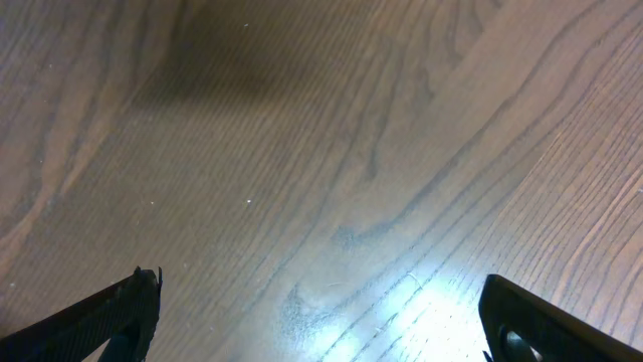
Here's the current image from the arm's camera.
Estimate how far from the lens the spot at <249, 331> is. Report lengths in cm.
I'd say 25.4 centimetres.
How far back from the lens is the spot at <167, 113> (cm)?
24.1 centimetres, roughly.
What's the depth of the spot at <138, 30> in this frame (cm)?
Around 23.7 centimetres.
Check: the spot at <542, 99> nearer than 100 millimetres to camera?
no
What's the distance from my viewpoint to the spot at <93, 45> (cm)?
Looks like 23.6 centimetres.
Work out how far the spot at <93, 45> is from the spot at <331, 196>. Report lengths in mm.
It's about 207 millimetres.
